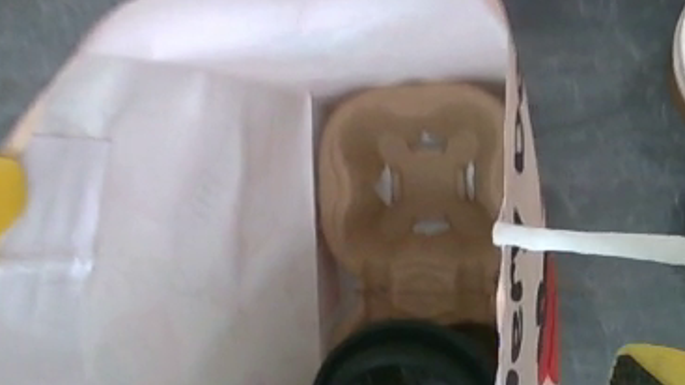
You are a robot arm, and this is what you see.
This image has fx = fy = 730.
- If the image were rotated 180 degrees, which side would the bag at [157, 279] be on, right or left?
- right
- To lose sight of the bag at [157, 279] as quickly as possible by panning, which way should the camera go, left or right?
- right
